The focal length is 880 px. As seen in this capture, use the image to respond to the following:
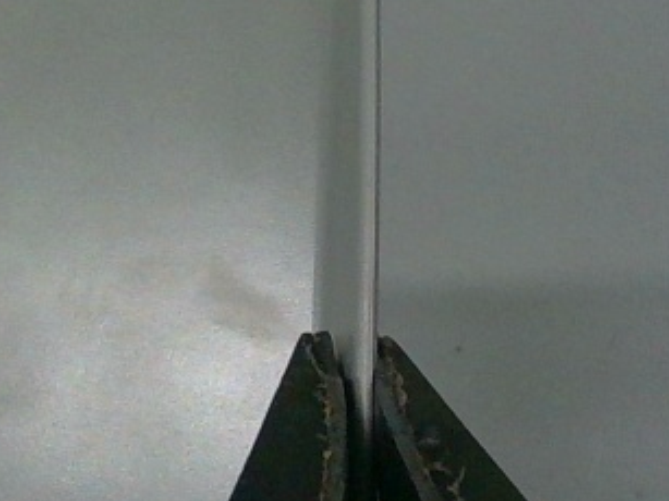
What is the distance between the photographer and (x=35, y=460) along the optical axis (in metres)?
0.110

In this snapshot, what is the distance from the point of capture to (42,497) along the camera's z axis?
109mm

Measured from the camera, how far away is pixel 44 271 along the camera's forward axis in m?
0.117

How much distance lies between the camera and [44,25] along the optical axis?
0.129 m

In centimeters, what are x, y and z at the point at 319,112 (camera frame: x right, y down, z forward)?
(-0.2, -1.9, 11.6)

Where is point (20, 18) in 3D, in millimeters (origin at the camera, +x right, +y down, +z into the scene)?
(-49, -37, 131)

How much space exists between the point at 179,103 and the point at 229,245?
2.3 centimetres

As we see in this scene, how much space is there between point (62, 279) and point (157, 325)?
0.052 ft

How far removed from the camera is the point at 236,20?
0.402ft

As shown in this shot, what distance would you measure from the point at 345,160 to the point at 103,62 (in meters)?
0.042

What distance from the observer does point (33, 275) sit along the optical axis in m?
0.117

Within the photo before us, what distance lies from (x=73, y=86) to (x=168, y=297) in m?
0.037

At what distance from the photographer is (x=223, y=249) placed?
0.113 metres

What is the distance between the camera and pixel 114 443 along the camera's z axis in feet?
0.359

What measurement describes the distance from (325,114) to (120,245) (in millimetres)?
33

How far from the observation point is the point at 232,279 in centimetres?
11.2

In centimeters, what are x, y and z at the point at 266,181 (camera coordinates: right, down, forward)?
(-0.9, -0.9, 11.4)
